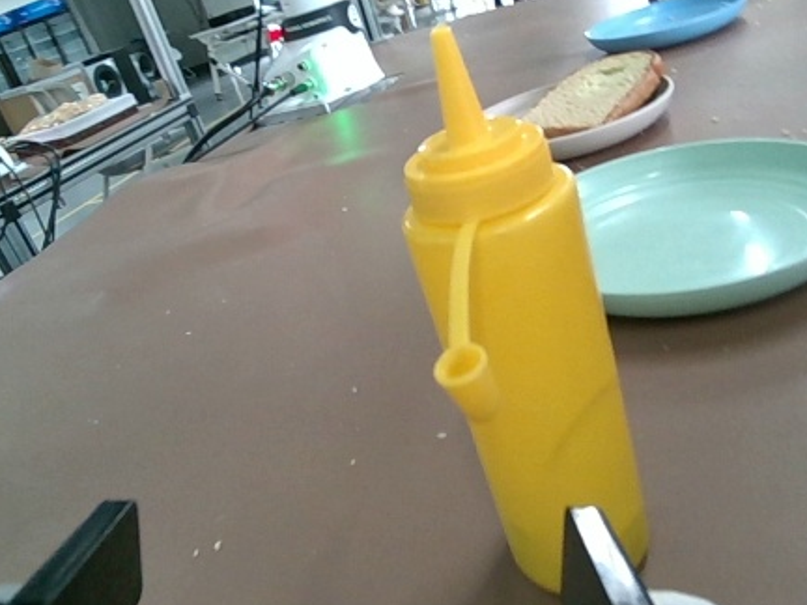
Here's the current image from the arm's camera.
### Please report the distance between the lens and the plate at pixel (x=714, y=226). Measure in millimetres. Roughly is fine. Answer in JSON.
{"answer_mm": 422}

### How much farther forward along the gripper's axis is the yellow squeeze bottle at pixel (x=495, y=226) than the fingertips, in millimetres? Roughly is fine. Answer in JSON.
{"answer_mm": 19}

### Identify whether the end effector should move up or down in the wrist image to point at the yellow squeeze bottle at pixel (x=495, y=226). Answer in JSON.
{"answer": "up"}

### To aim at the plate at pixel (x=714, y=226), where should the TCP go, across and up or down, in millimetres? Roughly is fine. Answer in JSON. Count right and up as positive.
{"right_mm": 193, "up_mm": 48}

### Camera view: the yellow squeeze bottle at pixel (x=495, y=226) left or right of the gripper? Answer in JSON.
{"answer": "right"}

